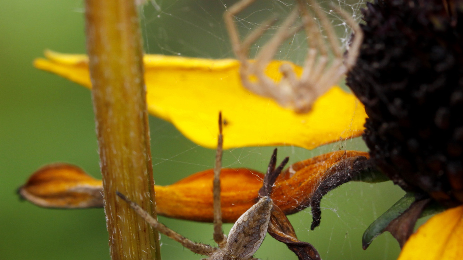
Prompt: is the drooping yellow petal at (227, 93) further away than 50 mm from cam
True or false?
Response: True.

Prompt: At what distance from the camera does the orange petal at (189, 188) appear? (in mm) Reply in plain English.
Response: The camera is separated from the orange petal at (189, 188) by 99 mm.

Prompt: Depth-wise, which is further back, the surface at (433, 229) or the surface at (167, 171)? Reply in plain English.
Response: Between the surface at (167, 171) and the surface at (433, 229), the one that lies farther from the camera is the surface at (167, 171).

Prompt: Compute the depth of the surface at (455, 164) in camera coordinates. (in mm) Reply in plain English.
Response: The estimated depth of the surface at (455, 164) from the camera is 88 mm.

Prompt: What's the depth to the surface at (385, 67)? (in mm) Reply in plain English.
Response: The surface at (385, 67) has a depth from the camera of 90 mm.

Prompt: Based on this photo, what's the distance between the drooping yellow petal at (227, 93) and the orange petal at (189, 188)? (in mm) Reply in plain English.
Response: A straight line from the drooping yellow petal at (227, 93) to the orange petal at (189, 188) would be 14 mm long.

